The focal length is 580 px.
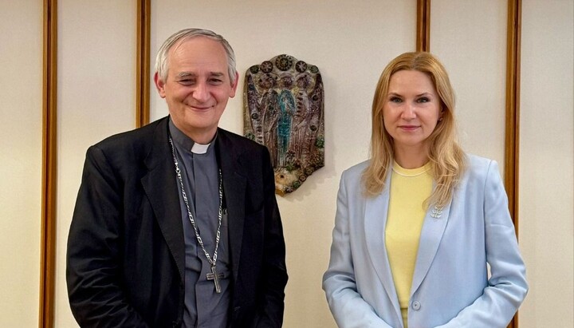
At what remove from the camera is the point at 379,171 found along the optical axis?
79.0 inches

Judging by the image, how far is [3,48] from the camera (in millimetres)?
2518

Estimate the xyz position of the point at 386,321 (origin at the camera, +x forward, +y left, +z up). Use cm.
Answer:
(191, -33, -52)

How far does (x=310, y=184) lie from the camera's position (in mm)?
2641

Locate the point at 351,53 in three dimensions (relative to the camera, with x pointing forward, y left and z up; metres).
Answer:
(2.63, -0.29, 0.51)

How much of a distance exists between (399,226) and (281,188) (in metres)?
0.80

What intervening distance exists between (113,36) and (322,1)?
952 millimetres

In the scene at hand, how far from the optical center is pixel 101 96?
2.57 m

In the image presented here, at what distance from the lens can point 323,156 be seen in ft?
8.56

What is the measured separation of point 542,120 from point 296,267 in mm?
1317

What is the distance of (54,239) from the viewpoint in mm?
2564

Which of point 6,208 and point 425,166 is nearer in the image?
point 425,166

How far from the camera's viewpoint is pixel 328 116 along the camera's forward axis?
2.63 m

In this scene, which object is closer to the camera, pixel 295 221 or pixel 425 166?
pixel 425 166

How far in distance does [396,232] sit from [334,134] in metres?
0.83

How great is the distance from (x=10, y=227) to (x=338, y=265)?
1.49 metres

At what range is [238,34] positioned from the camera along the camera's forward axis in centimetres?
260

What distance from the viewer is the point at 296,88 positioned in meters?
2.60

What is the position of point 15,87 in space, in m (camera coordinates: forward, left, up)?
(2.52, 1.19, 0.34)

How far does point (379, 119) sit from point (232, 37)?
90 centimetres

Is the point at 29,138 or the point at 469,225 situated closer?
the point at 469,225
